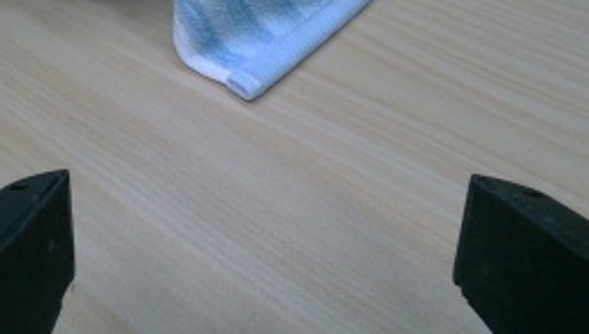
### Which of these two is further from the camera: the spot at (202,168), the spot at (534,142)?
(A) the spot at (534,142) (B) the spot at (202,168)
A

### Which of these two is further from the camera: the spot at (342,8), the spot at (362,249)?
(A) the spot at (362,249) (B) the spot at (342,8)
B

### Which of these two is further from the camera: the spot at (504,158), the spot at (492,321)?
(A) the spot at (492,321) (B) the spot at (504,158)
B

